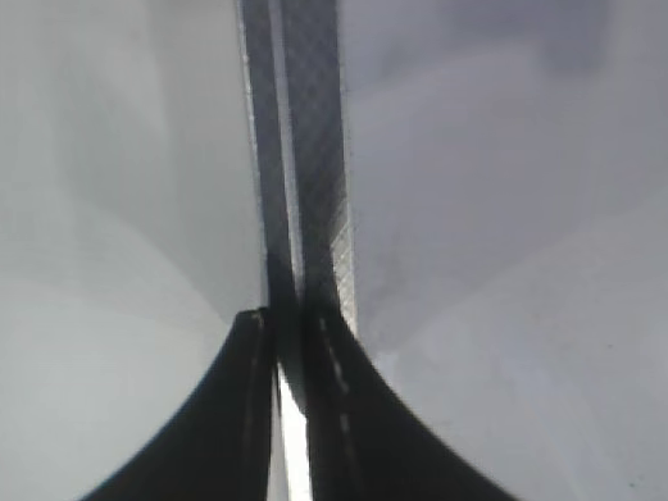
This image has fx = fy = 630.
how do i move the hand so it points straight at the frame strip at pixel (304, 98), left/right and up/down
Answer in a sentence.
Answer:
Aligning the claw with the frame strip at pixel (304, 98) in the end effector's frame takes 0.001 m to the right and 0.054 m up.
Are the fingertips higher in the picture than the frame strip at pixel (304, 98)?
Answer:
No.
